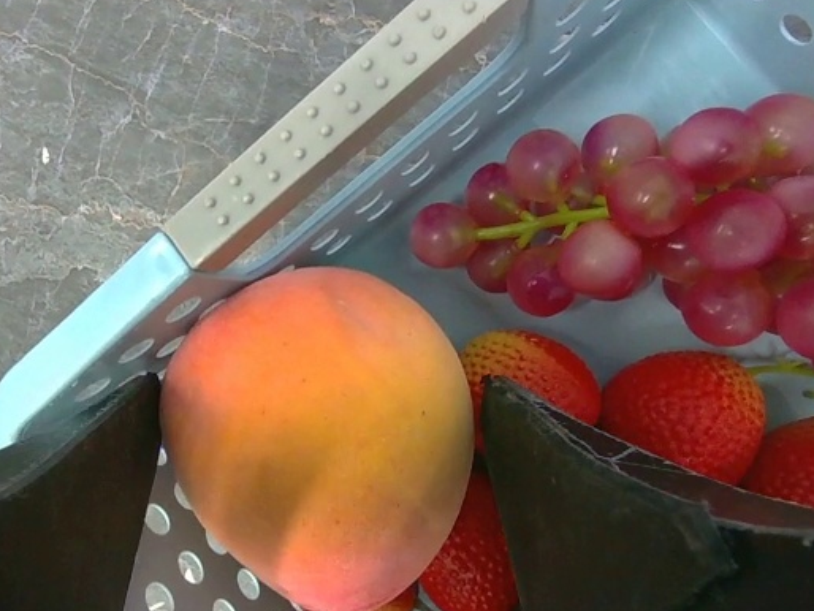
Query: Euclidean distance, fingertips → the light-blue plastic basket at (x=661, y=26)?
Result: 0.133 m
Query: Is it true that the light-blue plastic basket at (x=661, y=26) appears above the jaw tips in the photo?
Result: yes
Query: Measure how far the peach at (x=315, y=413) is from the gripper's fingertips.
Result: 0.039 m
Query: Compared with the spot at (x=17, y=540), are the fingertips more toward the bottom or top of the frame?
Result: top
